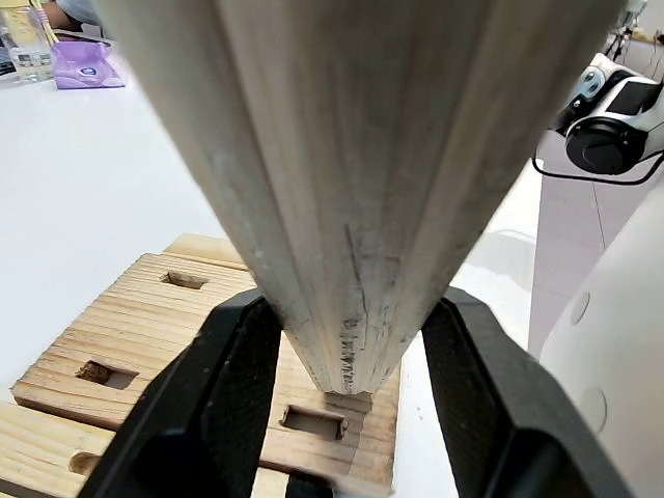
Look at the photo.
the spot at (477, 93) vs the spot at (499, 274) nearer camera ... the spot at (477, 93)
the spot at (354, 238) depth estimate ... 0.05 m
the spot at (111, 323) depth value ... 0.20 m
